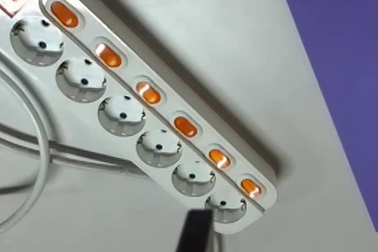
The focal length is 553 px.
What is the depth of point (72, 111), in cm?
49.4
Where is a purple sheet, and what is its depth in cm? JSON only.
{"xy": [365, 151], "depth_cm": 52.8}
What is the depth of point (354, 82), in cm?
48.6
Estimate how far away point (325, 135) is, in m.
0.517
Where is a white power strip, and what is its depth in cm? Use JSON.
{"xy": [129, 76], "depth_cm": 43.9}
